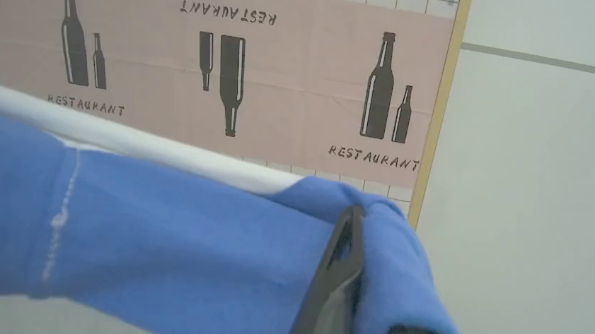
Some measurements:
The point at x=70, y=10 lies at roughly 62 centimeters from the camera.
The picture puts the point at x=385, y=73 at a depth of 57 centimeters.
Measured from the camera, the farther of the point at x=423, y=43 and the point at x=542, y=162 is the point at x=542, y=162.
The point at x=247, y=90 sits 61 centimeters from the camera.
